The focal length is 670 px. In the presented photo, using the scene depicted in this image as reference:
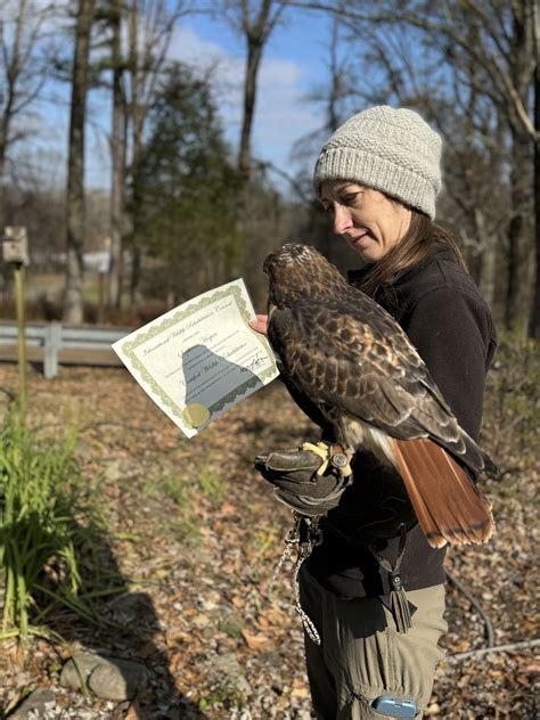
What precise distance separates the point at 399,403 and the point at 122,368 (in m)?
9.40

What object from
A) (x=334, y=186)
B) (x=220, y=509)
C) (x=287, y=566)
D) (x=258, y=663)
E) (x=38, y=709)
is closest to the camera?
(x=334, y=186)

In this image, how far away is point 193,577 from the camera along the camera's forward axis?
4.57 metres

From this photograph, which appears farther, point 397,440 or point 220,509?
point 220,509

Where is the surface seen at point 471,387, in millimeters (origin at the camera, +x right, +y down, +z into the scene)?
(527, 73, 1743)

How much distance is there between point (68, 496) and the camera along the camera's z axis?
4461 mm

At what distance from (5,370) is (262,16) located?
13.0m

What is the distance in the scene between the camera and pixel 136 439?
6988 millimetres

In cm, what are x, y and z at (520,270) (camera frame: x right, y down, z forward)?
(439, -157, 1169)

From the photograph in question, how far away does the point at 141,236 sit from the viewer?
18.0m

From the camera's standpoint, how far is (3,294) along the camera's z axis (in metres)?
20.4

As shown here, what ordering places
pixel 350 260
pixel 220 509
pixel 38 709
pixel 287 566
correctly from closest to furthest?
1. pixel 38 709
2. pixel 287 566
3. pixel 220 509
4. pixel 350 260

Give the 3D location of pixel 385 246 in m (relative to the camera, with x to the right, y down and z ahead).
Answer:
(0.34, -0.33, 1.96)

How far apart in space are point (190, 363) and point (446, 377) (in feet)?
2.71

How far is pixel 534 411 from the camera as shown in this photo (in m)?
6.27

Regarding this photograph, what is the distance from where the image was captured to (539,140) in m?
8.57

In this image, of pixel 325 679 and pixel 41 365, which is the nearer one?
pixel 325 679

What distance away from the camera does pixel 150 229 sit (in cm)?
1753

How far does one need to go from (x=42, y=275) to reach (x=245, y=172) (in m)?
25.0

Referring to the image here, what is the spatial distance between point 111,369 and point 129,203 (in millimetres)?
9395

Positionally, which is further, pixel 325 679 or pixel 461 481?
pixel 325 679

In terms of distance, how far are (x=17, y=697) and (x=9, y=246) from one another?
192 inches

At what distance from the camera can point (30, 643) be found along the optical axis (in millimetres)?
3580
